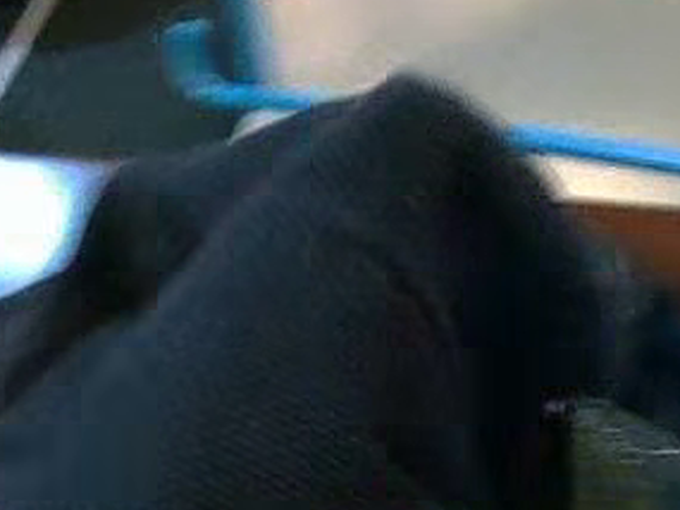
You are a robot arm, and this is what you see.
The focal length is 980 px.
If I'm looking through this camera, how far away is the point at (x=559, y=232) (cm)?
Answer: 11.5 cm
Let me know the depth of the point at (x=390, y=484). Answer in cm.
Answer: 8.7 cm
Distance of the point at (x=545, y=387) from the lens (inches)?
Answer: 4.4 in
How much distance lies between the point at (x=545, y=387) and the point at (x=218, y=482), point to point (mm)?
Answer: 49 mm
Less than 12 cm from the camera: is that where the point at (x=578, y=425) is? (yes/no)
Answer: yes
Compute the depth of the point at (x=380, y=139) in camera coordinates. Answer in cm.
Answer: 10.6 cm
